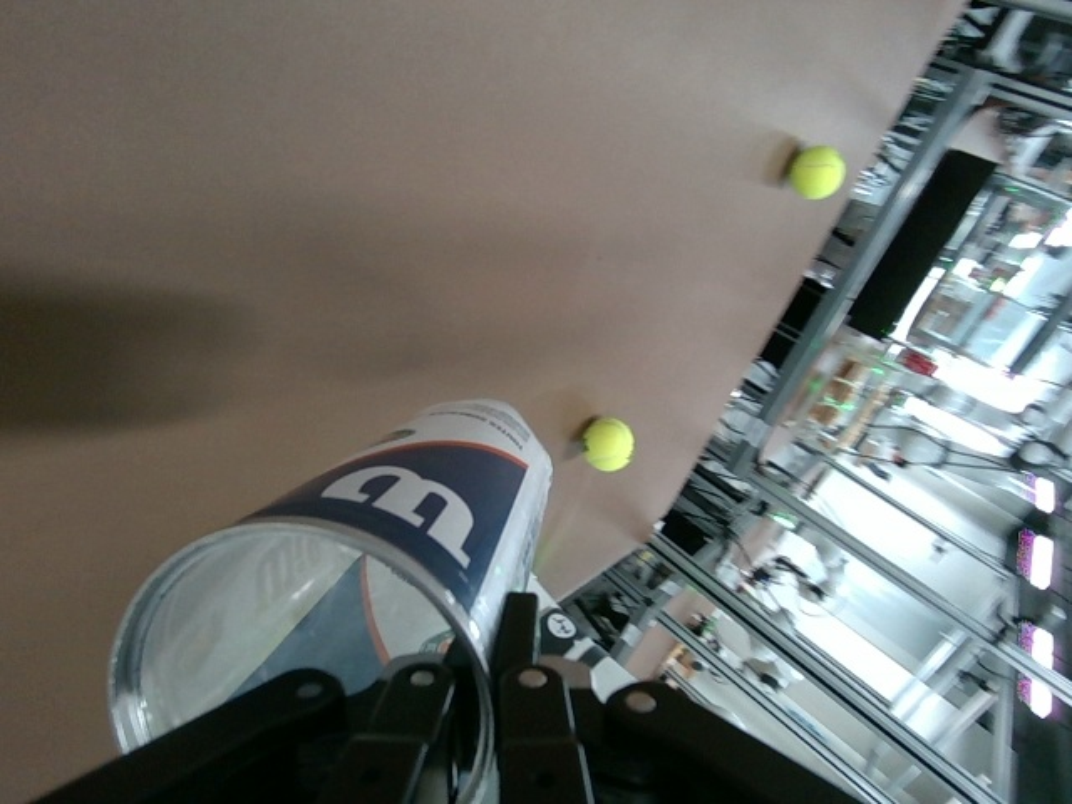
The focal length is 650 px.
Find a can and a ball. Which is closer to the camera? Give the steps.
Can: pixel (399, 548), depth ~ 12.7 cm
Ball: pixel (608, 436), depth ~ 80.9 cm
Comparison: 12.7 < 80.9
Answer: can
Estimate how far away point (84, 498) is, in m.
0.353
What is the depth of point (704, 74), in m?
0.585
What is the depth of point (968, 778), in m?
1.196
